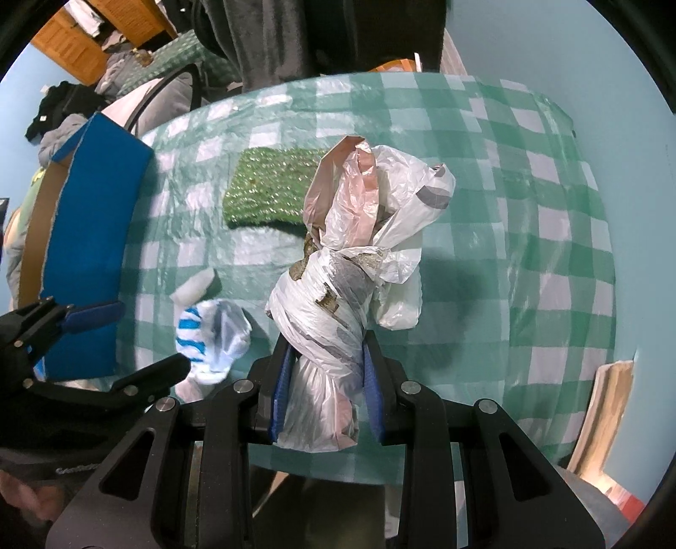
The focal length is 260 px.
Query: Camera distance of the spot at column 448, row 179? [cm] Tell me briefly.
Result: The spot at column 448, row 179 is at a depth of 9.8 cm.
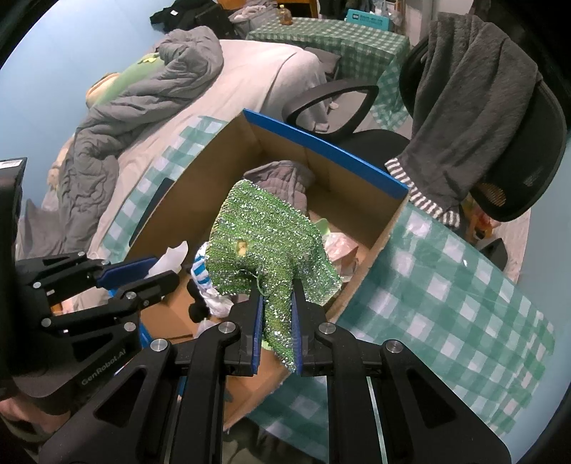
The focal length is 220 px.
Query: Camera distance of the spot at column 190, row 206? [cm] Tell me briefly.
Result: The spot at column 190, row 206 is at a depth of 28.9 cm.
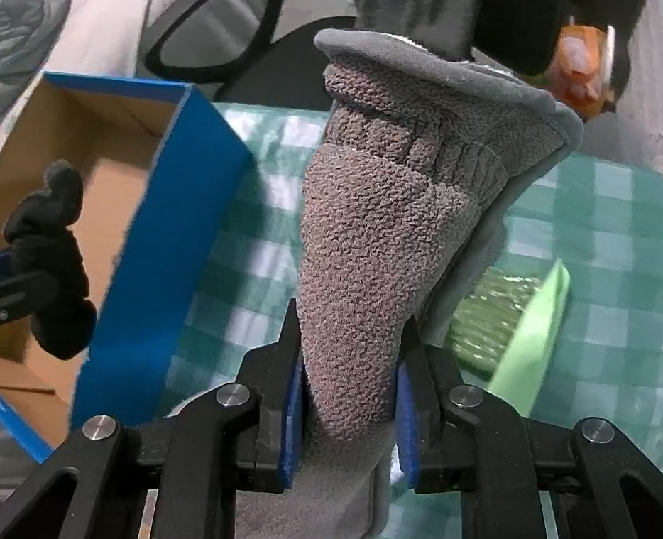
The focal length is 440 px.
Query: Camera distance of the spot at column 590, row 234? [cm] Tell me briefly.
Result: The spot at column 590, row 234 is at a depth of 30.8 cm.
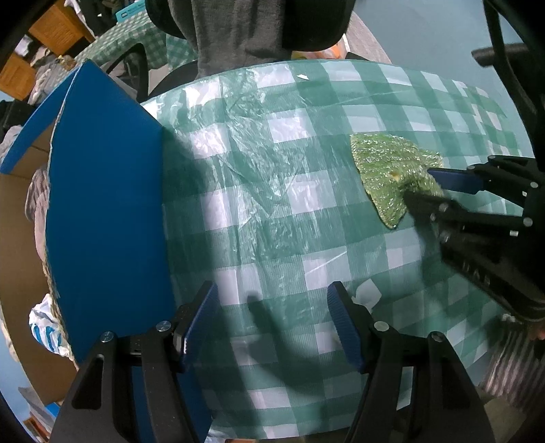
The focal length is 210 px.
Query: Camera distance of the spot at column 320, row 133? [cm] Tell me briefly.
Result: The spot at column 320, row 133 is at a depth of 16.3 cm.
